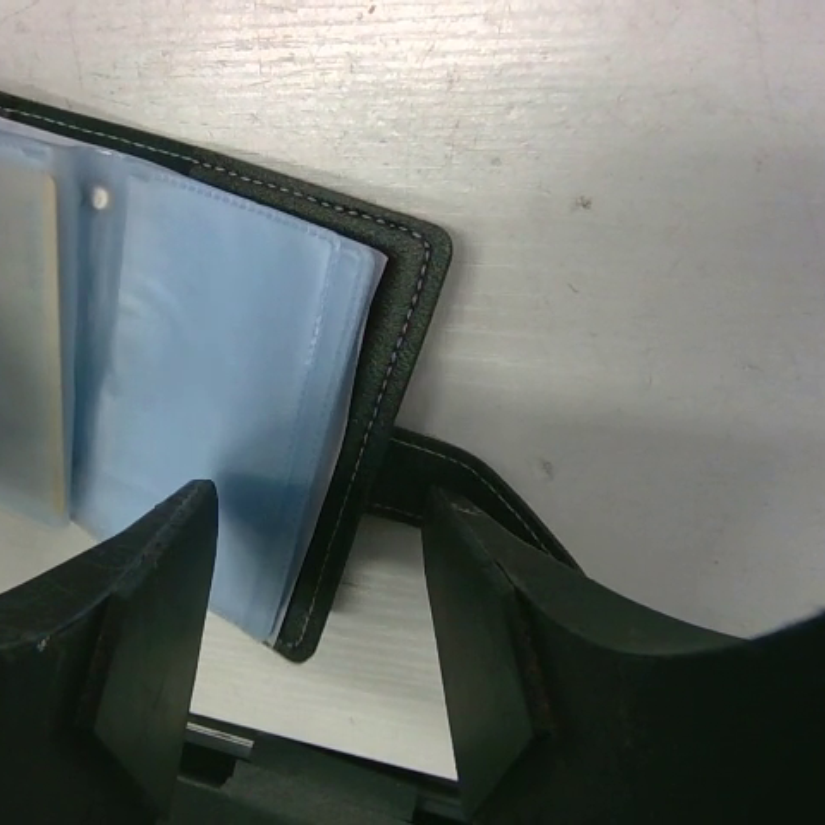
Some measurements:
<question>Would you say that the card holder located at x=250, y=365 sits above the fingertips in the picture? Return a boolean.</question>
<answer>true</answer>
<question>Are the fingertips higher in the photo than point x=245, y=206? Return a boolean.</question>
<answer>false</answer>
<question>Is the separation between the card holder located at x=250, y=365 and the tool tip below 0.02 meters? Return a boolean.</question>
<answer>false</answer>
